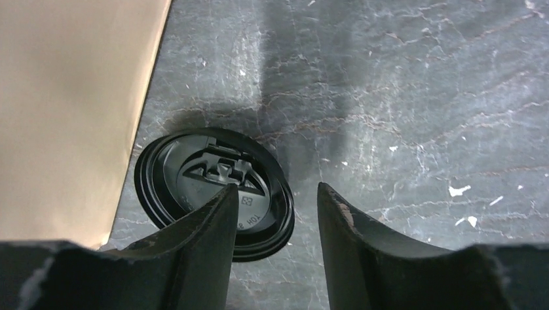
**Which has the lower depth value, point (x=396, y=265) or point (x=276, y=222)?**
point (x=396, y=265)

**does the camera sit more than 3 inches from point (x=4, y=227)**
Yes.

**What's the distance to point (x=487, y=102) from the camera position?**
I'd say 5.1 inches.

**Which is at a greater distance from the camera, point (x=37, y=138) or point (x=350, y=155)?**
My answer is point (x=350, y=155).

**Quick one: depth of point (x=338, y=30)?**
Maybe 4.9 inches.

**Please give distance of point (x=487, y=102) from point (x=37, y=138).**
Looks like 7.5 inches.

